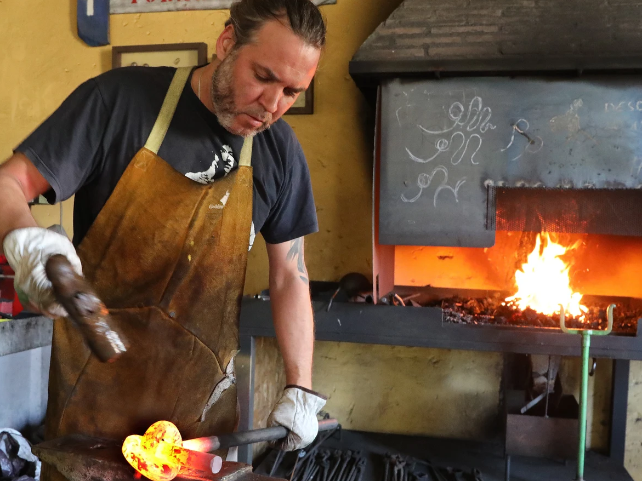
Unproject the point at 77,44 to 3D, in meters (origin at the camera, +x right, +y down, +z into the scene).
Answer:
(-1.48, -1.19, 3.79)

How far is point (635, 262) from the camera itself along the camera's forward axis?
365 cm

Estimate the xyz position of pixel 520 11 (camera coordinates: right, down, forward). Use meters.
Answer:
(0.87, -1.00, 2.92)

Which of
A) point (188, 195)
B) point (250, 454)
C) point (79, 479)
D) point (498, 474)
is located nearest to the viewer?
point (79, 479)

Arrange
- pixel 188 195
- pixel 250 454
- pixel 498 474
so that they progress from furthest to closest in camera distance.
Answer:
pixel 498 474 > pixel 250 454 > pixel 188 195

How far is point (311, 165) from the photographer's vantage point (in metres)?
3.65

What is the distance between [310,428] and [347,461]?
1.58 m

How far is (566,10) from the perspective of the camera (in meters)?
2.89

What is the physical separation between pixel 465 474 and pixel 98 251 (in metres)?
2.32

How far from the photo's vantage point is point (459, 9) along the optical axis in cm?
298

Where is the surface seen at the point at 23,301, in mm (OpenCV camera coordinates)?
(-529, 109, 1098)

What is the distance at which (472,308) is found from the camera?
124 inches

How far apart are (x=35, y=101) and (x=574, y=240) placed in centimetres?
326

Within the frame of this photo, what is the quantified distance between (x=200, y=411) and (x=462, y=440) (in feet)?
7.93

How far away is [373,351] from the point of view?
373 cm

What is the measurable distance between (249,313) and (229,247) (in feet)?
3.74

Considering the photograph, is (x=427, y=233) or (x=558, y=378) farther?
(x=558, y=378)

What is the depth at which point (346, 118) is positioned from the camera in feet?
11.9

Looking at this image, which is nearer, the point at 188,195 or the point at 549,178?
the point at 188,195

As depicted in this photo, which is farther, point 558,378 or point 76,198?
point 558,378

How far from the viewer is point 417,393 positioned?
3.72 meters

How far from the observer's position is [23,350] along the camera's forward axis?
10.3 feet

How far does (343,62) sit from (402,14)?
0.67m
